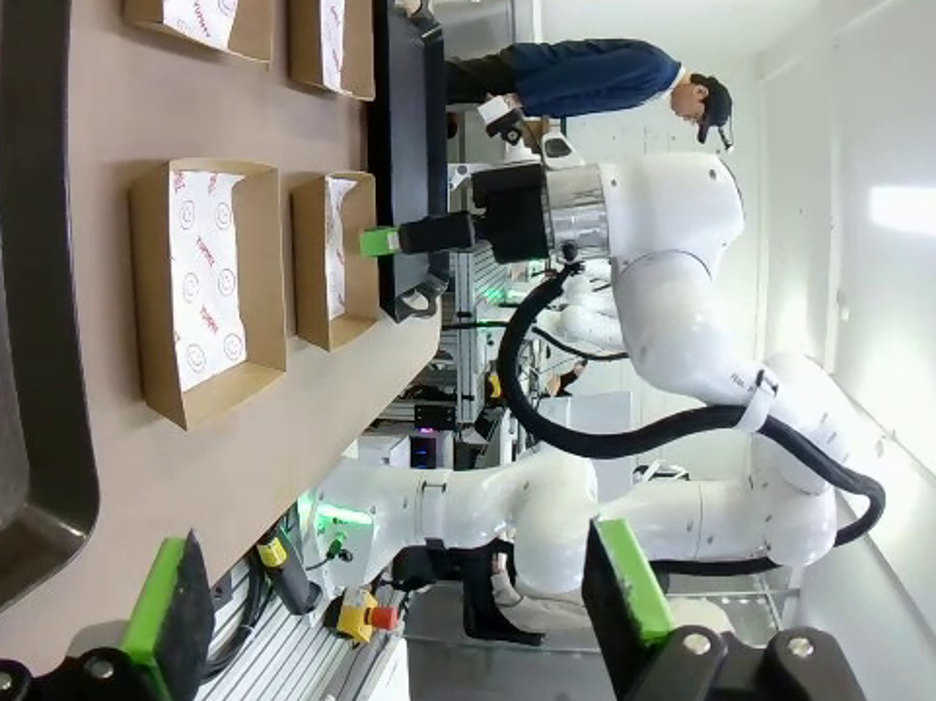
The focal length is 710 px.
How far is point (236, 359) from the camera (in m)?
0.465
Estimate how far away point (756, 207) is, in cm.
444.1
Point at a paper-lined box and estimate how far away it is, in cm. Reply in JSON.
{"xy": [168, 355], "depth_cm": 36.2}
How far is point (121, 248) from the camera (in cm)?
35.9
